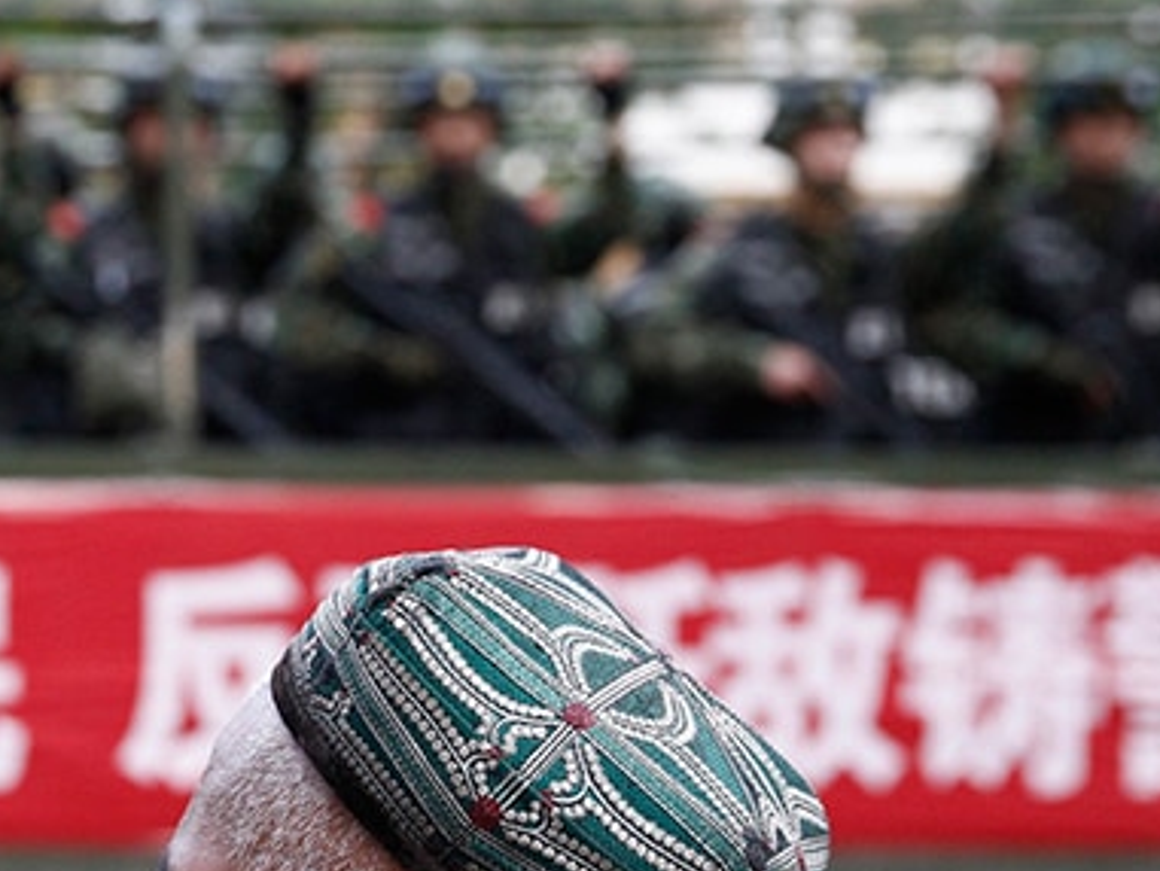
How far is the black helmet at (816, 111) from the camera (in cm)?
742.2
